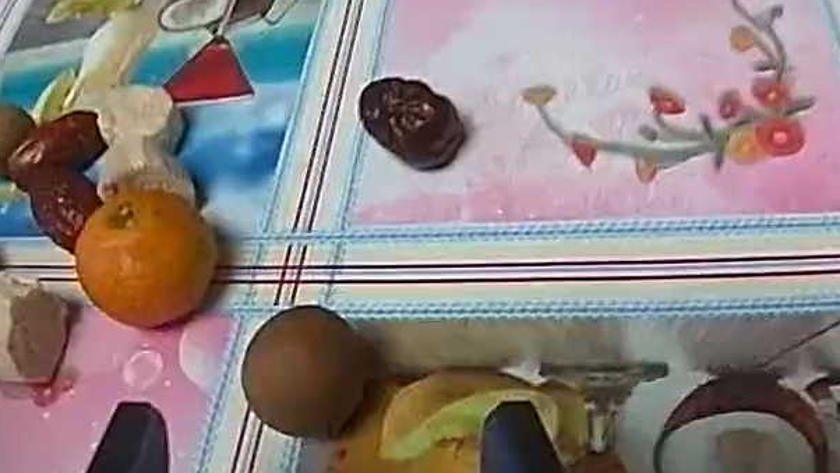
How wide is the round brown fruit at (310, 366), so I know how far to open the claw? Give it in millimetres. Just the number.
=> 23
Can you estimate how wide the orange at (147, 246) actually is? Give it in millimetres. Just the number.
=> 31
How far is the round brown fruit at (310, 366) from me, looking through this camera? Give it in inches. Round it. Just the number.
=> 6
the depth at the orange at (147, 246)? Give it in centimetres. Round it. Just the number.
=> 18
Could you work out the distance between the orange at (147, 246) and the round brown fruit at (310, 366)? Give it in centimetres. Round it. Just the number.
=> 5
